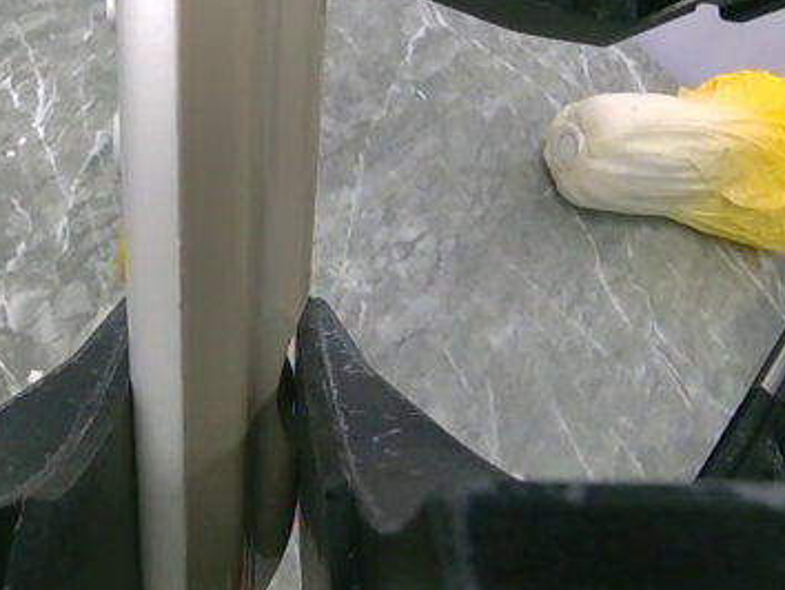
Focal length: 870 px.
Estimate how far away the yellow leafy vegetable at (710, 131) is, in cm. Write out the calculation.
Real size ≈ 10.6 cm
Opposite edges: (689, 224), (723, 75)
Apparent size = √((723 − 689)² + (224 − 75)²) = 153 px
Depth = focal length × real size ÷ apparent size = 870 × 10.6 ÷ 153 = 60.3 cm
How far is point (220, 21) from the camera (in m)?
0.08
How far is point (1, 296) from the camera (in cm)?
39.3
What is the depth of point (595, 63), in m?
0.69
